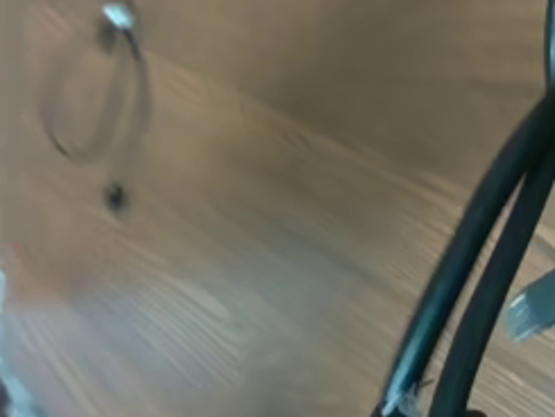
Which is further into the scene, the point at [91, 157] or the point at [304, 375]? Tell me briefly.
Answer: The point at [91, 157] lies farther out.
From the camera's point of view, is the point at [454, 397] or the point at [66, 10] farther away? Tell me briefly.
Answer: The point at [66, 10].
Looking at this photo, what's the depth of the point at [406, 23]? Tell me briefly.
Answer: Around 422mm.
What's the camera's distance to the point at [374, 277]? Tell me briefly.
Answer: It's roughly 456mm from the lens.
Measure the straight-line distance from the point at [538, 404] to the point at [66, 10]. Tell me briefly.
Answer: ~623mm
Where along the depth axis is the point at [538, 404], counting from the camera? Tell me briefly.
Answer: I'd estimate 365mm.
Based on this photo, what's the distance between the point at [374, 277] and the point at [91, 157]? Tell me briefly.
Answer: Approximately 396mm.
